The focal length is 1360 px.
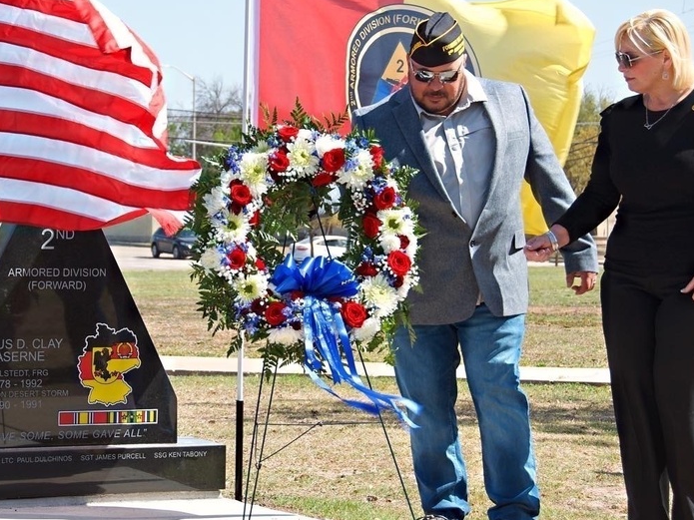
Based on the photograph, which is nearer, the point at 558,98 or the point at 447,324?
the point at 447,324

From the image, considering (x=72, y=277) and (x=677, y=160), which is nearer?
(x=677, y=160)

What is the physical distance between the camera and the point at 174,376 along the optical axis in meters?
14.2

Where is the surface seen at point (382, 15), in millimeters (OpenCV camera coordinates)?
(217, -1475, 8175)

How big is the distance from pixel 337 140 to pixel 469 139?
665 mm

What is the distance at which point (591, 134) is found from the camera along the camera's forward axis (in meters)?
62.6

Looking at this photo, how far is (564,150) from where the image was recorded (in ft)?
26.6

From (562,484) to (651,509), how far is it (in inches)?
101

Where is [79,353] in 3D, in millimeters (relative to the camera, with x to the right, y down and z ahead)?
(-1499, 526, 7560)

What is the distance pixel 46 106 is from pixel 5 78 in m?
0.27

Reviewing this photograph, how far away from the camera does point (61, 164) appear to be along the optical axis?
7587mm

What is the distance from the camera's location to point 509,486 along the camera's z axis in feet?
20.5

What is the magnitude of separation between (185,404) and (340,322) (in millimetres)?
6371

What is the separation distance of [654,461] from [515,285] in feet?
3.27

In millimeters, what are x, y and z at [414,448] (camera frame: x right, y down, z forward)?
(324, 902, 6505)

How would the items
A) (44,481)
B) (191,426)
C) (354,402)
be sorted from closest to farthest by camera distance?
(354,402)
(44,481)
(191,426)

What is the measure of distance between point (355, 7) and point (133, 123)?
1.52 meters

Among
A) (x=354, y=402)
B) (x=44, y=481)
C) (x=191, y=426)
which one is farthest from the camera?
(x=191, y=426)

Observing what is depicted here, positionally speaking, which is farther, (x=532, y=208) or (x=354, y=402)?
(x=532, y=208)

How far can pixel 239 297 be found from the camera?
585 centimetres

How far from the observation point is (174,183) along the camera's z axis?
789 cm

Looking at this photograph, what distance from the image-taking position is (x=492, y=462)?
6282 mm

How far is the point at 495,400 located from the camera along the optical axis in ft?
20.5
